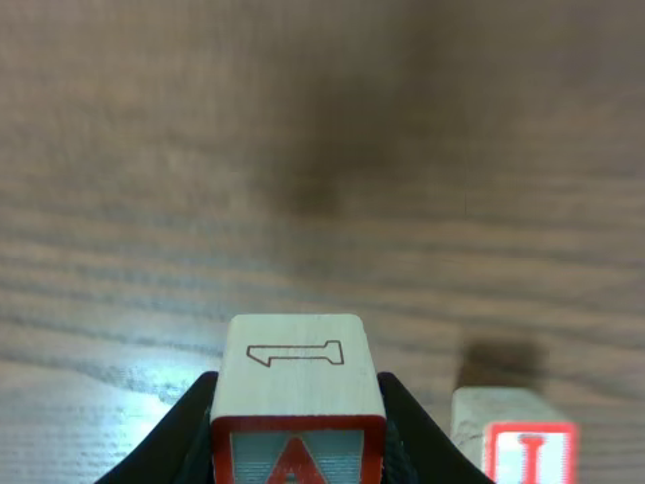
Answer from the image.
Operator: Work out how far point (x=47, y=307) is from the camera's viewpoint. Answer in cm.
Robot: Estimated at 16.4cm.
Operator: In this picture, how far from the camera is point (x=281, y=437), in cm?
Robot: 7.4cm from the camera.
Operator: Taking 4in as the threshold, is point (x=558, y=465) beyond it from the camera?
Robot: Yep.
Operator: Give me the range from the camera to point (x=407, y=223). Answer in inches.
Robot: Close to 6.8in.
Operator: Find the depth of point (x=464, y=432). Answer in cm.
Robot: Its depth is about 16.5cm.
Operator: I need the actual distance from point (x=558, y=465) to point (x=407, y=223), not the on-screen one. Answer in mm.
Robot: Just about 97mm.
